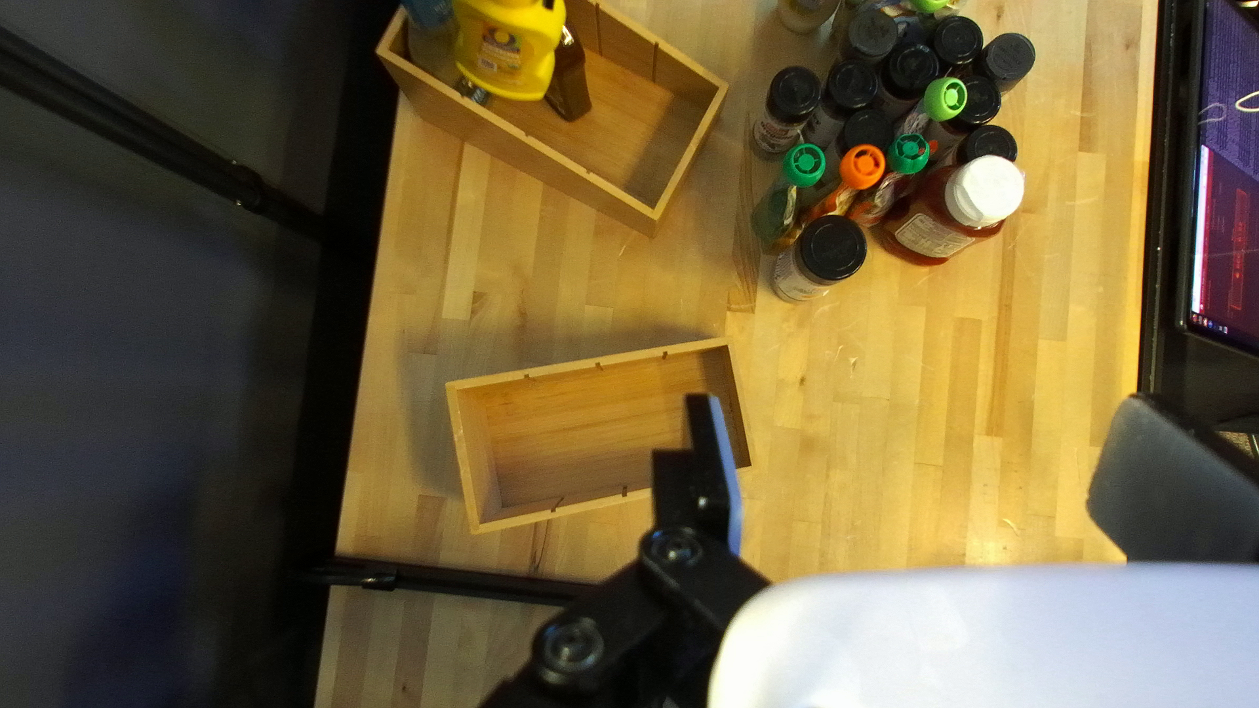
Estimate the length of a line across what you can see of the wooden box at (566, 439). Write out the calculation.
Physical size ≈ 26.3 cm
Opposite edges: (458, 458), (740, 409)
Size in the image = sqrt((740 - 458)^2 + (458 - 409)^2) = 286 px
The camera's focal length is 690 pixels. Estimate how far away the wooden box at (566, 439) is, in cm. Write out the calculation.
Depth = focal length * physical size / size in the image = 690 * 26.3 / 286 = 63.5 cm
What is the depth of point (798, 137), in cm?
65.3
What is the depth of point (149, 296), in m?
0.607
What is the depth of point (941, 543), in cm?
66.8
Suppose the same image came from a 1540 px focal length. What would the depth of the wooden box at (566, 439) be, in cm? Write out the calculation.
Depth = focal length * physical size / size in the image = 1540 * 26.3 / 286 = 141.6 cm
